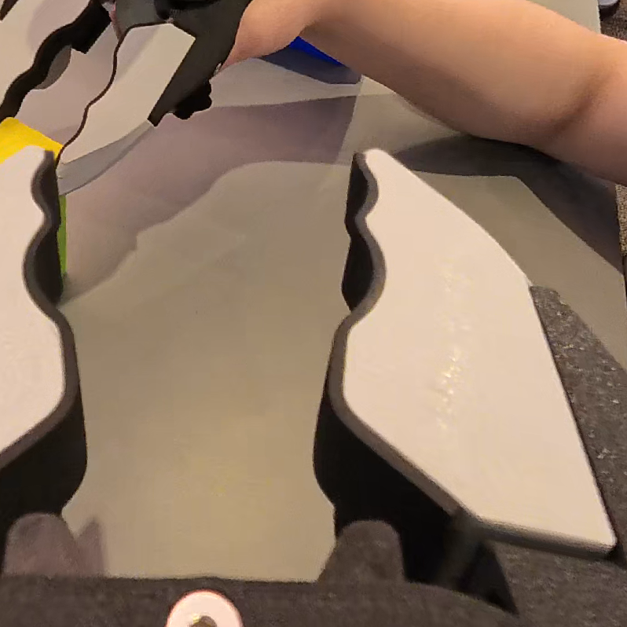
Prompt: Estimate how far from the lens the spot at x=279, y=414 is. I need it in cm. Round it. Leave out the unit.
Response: 37

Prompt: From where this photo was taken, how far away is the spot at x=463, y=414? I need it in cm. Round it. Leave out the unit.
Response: 8

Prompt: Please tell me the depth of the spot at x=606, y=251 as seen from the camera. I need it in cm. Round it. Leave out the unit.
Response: 50

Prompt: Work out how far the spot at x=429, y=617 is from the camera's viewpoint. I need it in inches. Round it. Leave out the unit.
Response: 2

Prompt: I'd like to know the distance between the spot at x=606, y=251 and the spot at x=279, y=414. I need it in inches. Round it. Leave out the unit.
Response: 11

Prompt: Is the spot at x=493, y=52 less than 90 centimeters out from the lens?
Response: yes

